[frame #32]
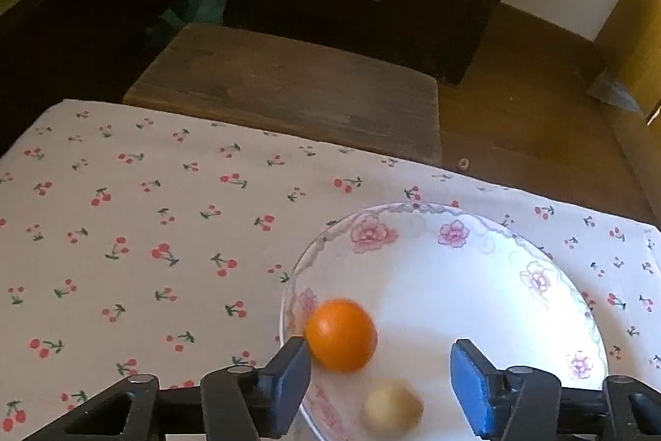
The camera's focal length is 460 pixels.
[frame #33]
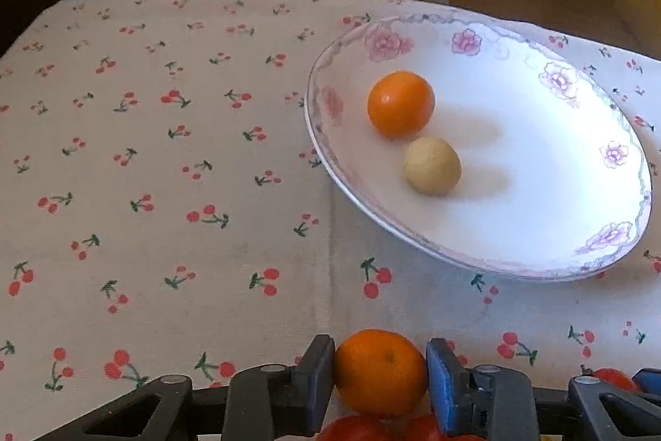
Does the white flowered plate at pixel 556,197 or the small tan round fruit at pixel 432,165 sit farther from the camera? the white flowered plate
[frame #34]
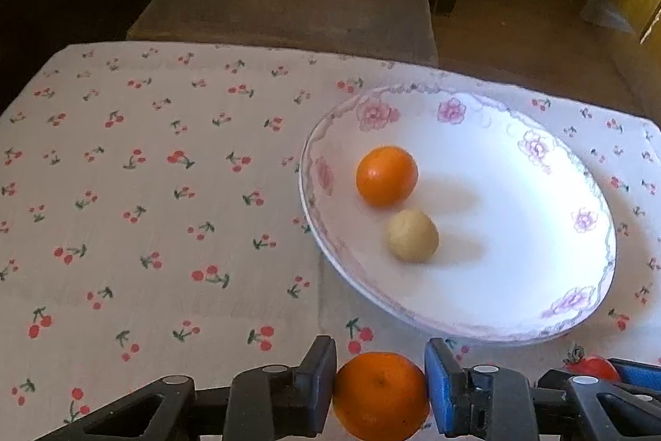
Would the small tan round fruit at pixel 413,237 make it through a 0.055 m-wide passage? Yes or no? yes
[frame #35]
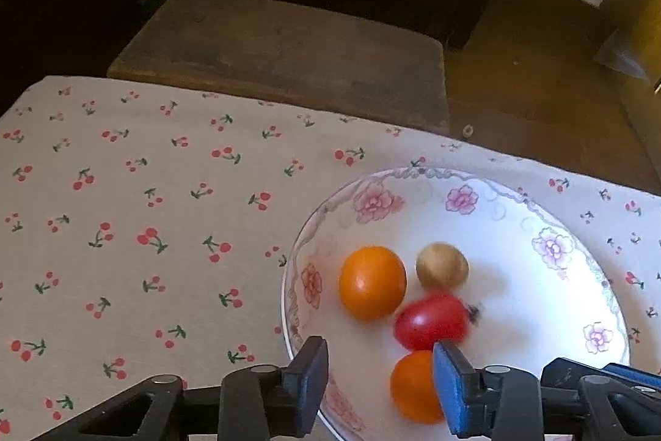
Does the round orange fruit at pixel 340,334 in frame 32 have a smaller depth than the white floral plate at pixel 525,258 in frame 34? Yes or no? yes
